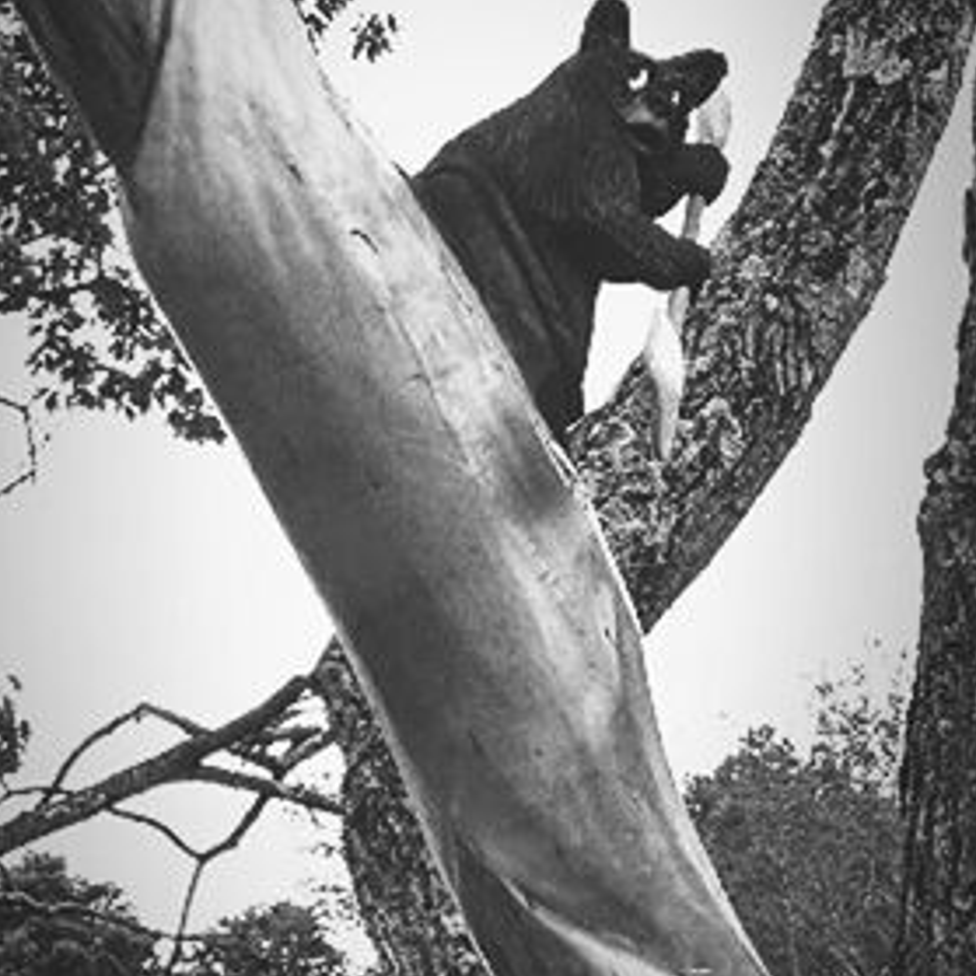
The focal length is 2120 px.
Given the spot at pixel 418,946 and the carved wooden bear, return the one closer to the camera. The carved wooden bear.
hey which is further back, the spot at pixel 533,820 or the spot at pixel 953,494 The spot at pixel 953,494.
What distance separates the carved wooden bear at 578,197 from the spot at pixel 533,820? Approximately 1.09 m.
I want to know how far the spot at pixel 260,8 is from the camera. Approximately 3.04 m.
Please compute the straight-line distance between the spot at pixel 953,494 and the spot at pixel 260,8. Approximately 1.73 m.
